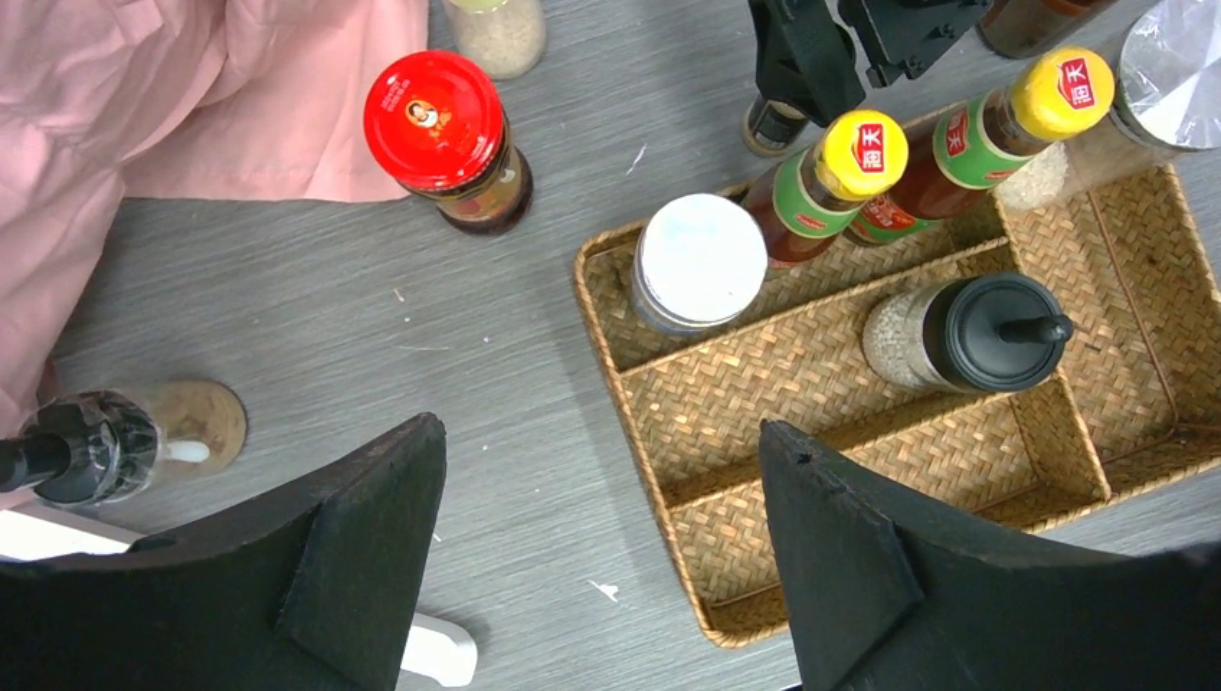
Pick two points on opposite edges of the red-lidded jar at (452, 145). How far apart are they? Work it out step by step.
Physical span ~ 5.9 cm
Endpoints: (409, 189), (498, 99)
Span in pixels = sqrt((498 - 409)**2 + (189 - 99)**2) = 127 px
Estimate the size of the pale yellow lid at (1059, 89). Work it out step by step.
Physical span ~ 3.2 cm
Endpoints: (1033, 63), (1093, 123)
Span in pixels = sqrt((1093 - 1033)**2 + (123 - 63)**2) = 85 px
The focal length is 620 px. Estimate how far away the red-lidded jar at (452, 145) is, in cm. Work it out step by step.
Distance from the camera = focal length * physical span / span in pixels = 620 * 5.9 / 127 = 28.8 cm
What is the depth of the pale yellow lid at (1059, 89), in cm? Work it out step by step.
Distance from the camera = focal length * physical span / span in pixels = 620 * 3.2 / 85 = 23.3 cm
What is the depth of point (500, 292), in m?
0.42
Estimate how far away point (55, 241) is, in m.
0.33
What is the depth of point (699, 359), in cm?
42.1
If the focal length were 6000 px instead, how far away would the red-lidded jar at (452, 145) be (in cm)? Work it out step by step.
Distance from the camera = focal length * physical span / span in pixels = 6000 * 5.9 / 127 = 278.7 cm
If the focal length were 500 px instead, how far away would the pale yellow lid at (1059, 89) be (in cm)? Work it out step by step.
Distance from the camera = focal length * physical span / span in pixels = 500 * 3.2 / 85 = 18.8 cm
